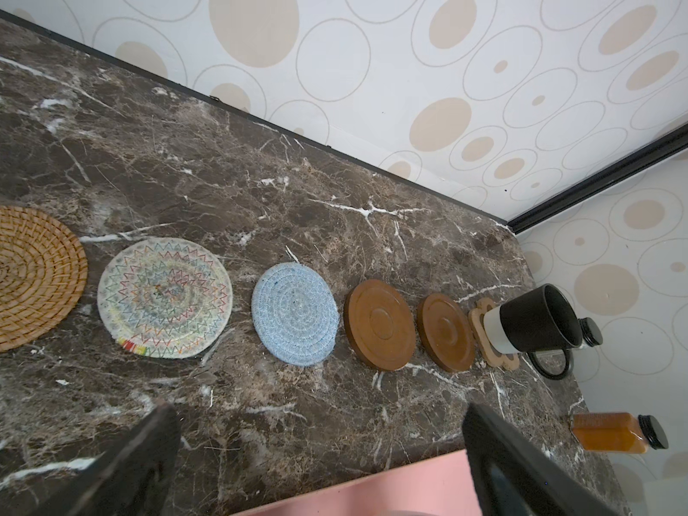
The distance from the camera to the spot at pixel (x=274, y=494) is 23.7 cm.
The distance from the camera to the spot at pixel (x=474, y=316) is 50.3 cm.
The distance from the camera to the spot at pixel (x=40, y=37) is 27.5 cm.
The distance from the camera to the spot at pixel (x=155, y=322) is 23.0 cm.
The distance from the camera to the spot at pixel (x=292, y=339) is 29.6 cm.
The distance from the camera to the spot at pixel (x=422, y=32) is 39.3 cm.
